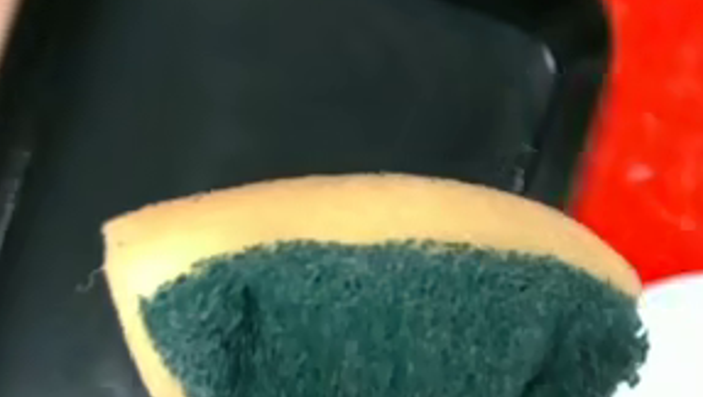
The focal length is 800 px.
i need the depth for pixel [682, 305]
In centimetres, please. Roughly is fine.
31 cm
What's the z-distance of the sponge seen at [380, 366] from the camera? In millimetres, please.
77 mm
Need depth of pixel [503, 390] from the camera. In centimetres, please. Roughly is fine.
8 cm
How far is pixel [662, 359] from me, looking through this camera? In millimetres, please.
304 mm
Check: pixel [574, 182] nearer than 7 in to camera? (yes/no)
No
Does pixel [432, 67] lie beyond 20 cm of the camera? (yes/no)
Yes
